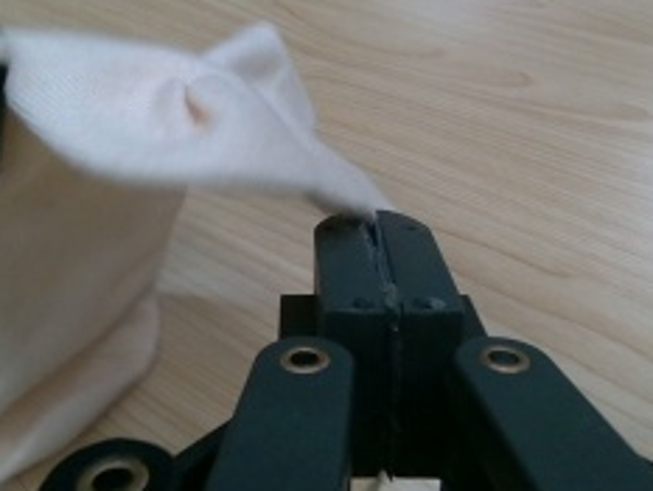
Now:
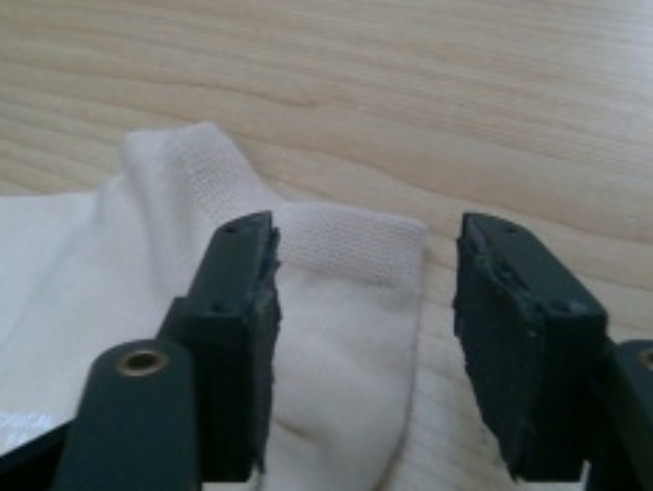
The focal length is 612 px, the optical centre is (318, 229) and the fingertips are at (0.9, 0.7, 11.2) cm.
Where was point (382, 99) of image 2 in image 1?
[629, 282]
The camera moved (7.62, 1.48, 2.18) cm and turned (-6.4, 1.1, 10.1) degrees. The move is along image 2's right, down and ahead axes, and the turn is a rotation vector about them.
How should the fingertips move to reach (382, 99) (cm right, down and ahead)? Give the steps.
Same point in image 1: (629, 282)
Lens distortion: small
Corrected for the turn = (629, 282) rotated by (6.4, -1.1, -10.1) degrees = (613, 160)
Disparity in x = 613 - 382 = 231 px
Pixels from centre = 613 - 318 = 295 px
Depth = (focal length · move right - pixels from centre · move ahead) / disparity = (612 · 7.62 - 295 · 2.18) / 231 = (4663.44 - 643.1) / 231 = 4020.34 / 231 = 17.4 cm
Right of the camera = (x - centre x) · depth / focal length = (382 - 318) · 17.4 / 612 = 1.8 cm
Down from the camera = (y - centre y) · depth / focal length = (99 - 229) · 17.4 / 612 = -3.7 cm
Offset = (right, down, depth) - fingertips = (1.8, -3.7, 17.4) - (0.9, 0.7, 11.2) = (0.9, -4.4, 6.2) cm
Is that point where the fingertips would close? no
